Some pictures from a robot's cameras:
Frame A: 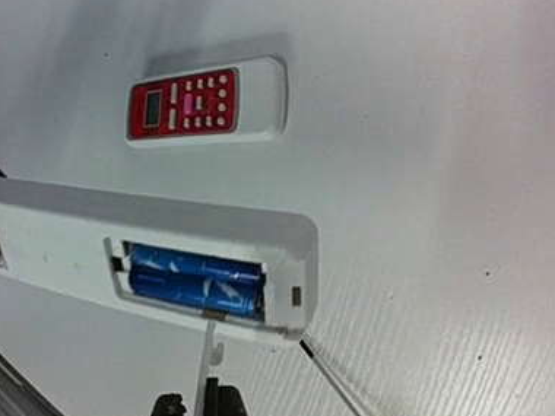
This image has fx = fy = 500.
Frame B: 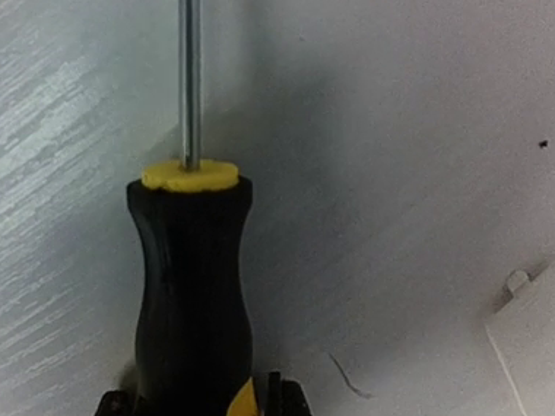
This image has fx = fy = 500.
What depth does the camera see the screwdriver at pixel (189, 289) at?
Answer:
Around 7.1 cm.
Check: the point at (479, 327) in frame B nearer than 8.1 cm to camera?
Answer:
No.
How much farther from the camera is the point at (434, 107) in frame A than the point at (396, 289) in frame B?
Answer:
17.5 cm.
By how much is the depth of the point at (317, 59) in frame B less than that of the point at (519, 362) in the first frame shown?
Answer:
16.6 cm.
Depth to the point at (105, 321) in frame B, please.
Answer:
Around 8.9 cm.
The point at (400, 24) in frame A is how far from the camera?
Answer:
Around 28.7 cm.
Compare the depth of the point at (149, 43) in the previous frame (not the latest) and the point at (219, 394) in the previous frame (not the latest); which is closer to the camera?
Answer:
The point at (219, 394) in the previous frame (not the latest).
